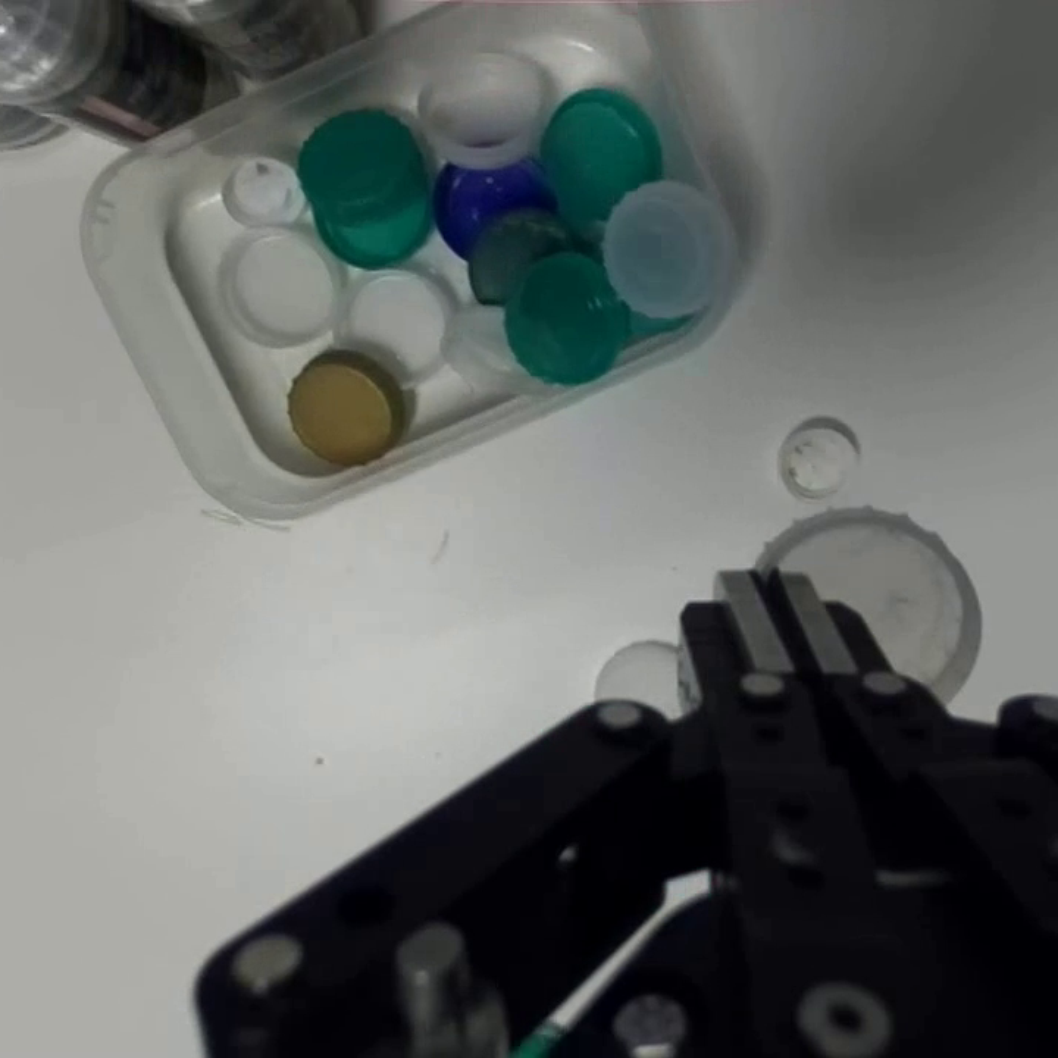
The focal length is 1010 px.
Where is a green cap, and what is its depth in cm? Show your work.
Position in the image: (567, 318)
Edge pixels: (532, 269), (599, 377)
Size in the image = sqrt((599 - 532)**2 + (377 - 269)**2) = 127 px
Physical size ~ 3.9 cm
Distance from the camera = focal length * physical size / size in the image = 1010 * 3.9 / 127 = 31.0 cm
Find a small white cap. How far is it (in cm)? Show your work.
Position in the image: (482, 105)
Edge pixels: (418, 111), (545, 111)
Size in the image = 545 - 418 = 127 px
Physical size ~ 4.1 cm
Distance from the camera = focal length * physical size / size in the image = 1010 * 4.1 / 127 = 32.6 cm
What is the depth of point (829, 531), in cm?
18.8
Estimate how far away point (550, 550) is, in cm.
36.6
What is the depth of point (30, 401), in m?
0.36
